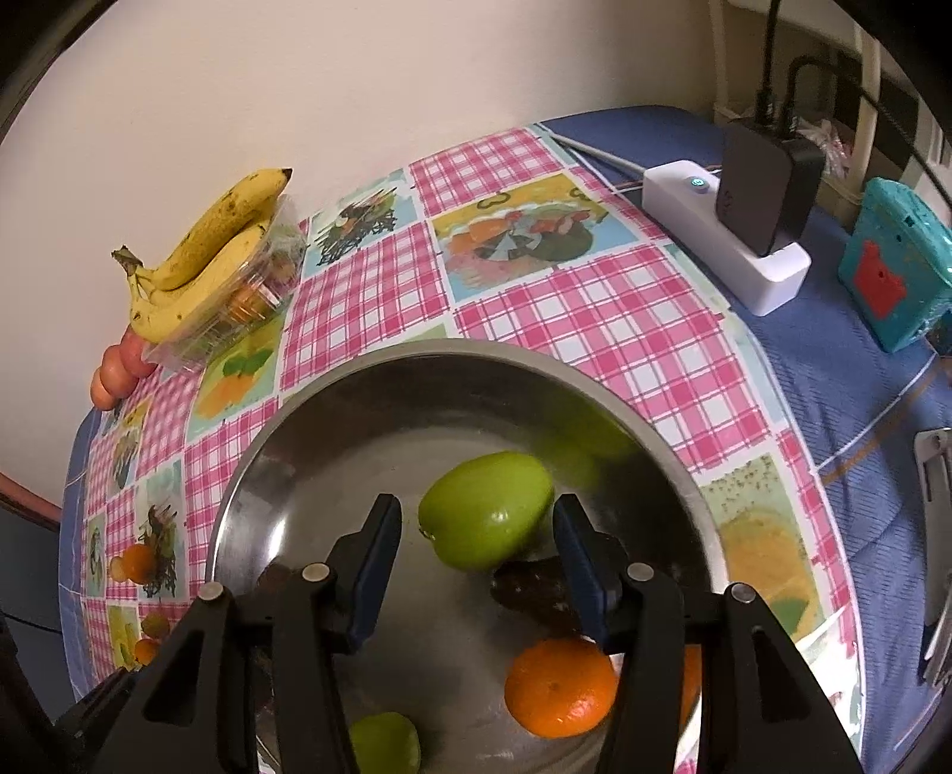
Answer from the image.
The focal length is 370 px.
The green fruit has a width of 5 centimetres.
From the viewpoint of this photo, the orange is 9 centimetres away.
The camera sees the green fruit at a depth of 11 centimetres.
